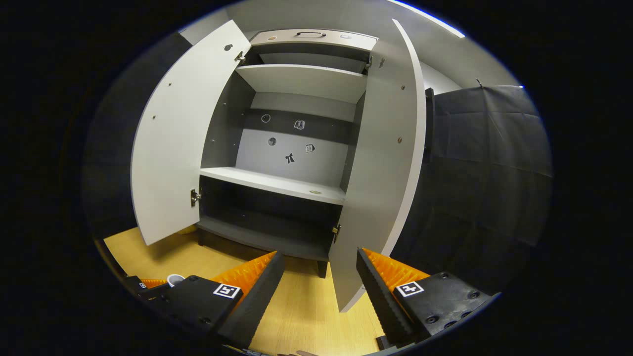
Checking: how far is the surface at (408, 116) from my camera right now? [meters] Reply in plain English.
0.155 m.

Checking: how far is the surface at (378, 288) from my camera right now? [meters] Reply in plain English.
0.075 m.

Checking: how far is the surface at (308, 191) from my camera right now? [meters] Reply in plain English.
0.452 m.

Checking: how far is the surface at (321, 112) from my camera right now? [meters] Reply in plain English.
0.619 m.

Checking: how far is the surface at (385, 85) from my camera right now? [meters] Reply in plain English.
0.230 m.

Checking: how far is the surface at (390, 167) from my camera right now? [meters] Reply in plain English.
0.195 m.

Looking at this photo, what's the depth of the surface at (384, 146)? [meters] Reply in plain English.
0.226 m.

